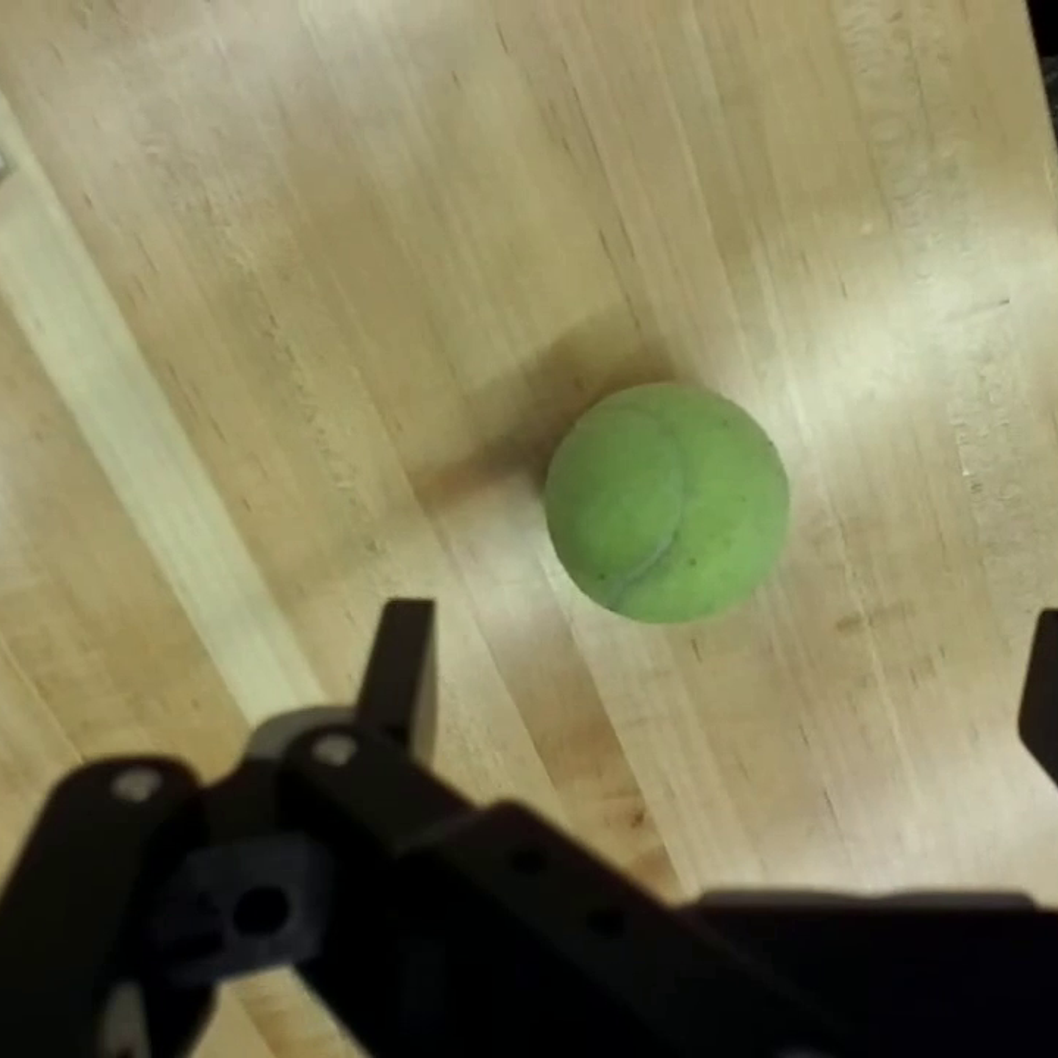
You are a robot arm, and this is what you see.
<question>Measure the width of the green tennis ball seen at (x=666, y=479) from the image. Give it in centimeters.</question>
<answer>6.1 cm</answer>
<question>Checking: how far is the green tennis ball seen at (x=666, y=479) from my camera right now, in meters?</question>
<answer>0.261 m</answer>
